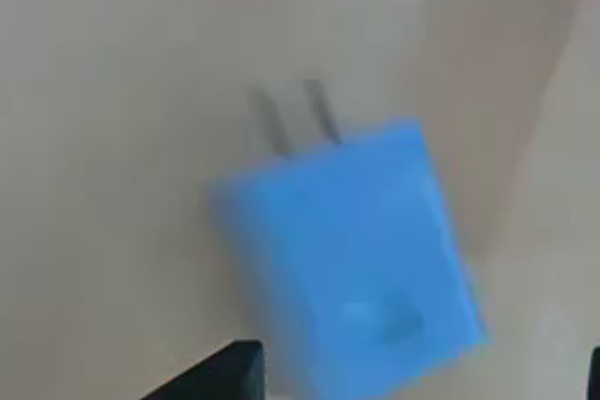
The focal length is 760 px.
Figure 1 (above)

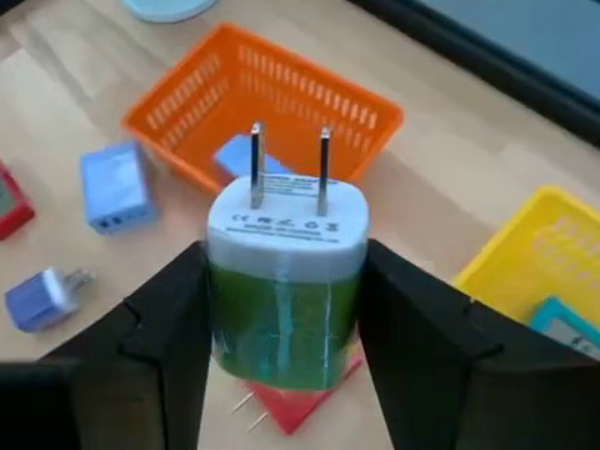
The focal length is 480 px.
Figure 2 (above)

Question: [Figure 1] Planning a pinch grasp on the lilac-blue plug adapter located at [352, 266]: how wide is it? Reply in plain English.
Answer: The real width of the lilac-blue plug adapter located at [352, 266] is roughly 2.0 inches.

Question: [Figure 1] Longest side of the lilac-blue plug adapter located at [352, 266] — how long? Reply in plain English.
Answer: From one end to the other, the lilac-blue plug adapter located at [352, 266] is roughly 2.9 inches.

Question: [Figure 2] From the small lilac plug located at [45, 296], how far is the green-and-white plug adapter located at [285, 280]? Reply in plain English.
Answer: The distance of the small lilac plug located at [45, 296] from the green-and-white plug adapter located at [285, 280] is about 10.1 inches.

